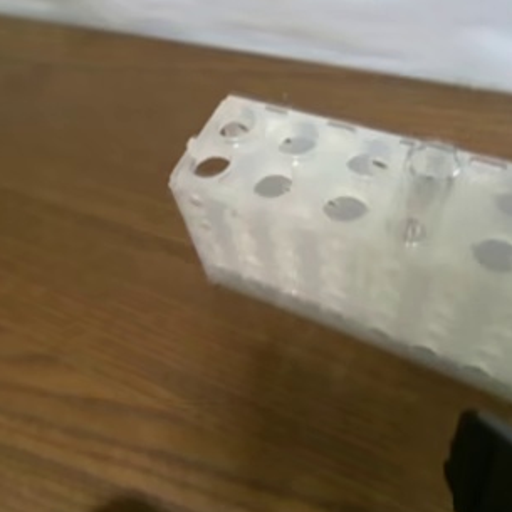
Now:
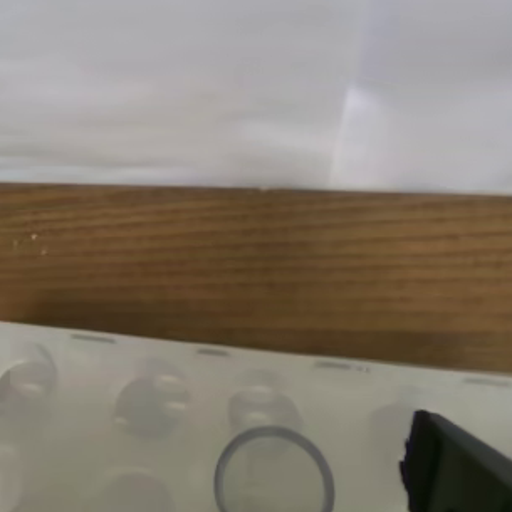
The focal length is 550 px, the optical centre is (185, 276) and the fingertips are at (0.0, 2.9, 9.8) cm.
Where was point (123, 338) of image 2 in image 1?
[359, 128]
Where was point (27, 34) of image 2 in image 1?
out of view
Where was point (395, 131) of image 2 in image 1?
out of view
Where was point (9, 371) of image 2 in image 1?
[288, 138]
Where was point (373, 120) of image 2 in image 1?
out of view
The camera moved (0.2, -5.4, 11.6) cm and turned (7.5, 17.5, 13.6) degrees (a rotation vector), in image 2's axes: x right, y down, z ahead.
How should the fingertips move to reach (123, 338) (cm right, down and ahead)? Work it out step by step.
Match in image 1: (359, 128)
Lens distortion: small
With the camera's turn undone = (359, 128) rotated by (-7.5, -17.5, -13.6) degrees = (156, 192)
Parallax in y = 192 - 338 = -146 px
Pixels from centre = 192 - 276 = -84 px
Depth = (focal length × move down - pixels from centre × move ahead) / parallax = (550 × (-5.4) - (-84) × 11.6) / (-146) = (-2970 - (-974.4)) / (-146) = -1995.6 / (-146) = 13.7 cm
Right of the camera = (x - centre x) × depth / focal length = (123 - 185) × 13.7 / 550 = -1.5 cm
Down from the camera = (y - centre y) × depth / focal length = (338 - 276) × 13.7 / 550 = 1.5 cm
From the fingertips = (right, down, depth) - fingertips = (-1.5, 1.5, 13.7) - (0.0, 2.9, 9.8) = (-1.5, -1.4, 3.9) cm
If I closed now, would that point be between the fingertips? no
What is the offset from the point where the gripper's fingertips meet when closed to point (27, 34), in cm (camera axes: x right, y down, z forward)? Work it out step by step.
Match in image 1: out of view, so can't triangulate
Depth ≈ 23.1 cm
Right of the camera = (x - centre x) × depth / focal length = (27 - 185) × 23.1 / 550 = -6.6 cm
Down from the camera = (y - centre y) × depth / focal length = (34 - 276) × 23.1 / 550 = -10.2 cm
From the fingertips = (right, down, depth) - fingertips = (-6.6, -10.2, 23.1) - (0.0, 2.9, 9.8) = (-6.6, -13.1, 13.3) cm
If I closed now, would that point be between the fingertips? no
